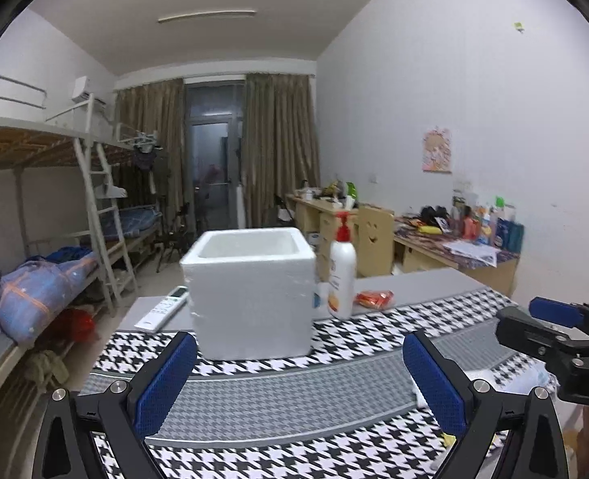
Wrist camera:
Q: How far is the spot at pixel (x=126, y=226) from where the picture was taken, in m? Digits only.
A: 2.641
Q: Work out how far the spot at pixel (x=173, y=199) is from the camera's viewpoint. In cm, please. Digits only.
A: 347.1
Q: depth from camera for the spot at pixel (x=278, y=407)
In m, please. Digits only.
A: 0.253
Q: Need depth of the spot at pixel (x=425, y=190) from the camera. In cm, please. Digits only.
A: 163.8
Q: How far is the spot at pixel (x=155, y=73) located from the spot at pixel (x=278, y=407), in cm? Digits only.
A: 457.4
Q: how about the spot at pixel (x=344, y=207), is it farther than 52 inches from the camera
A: Yes.
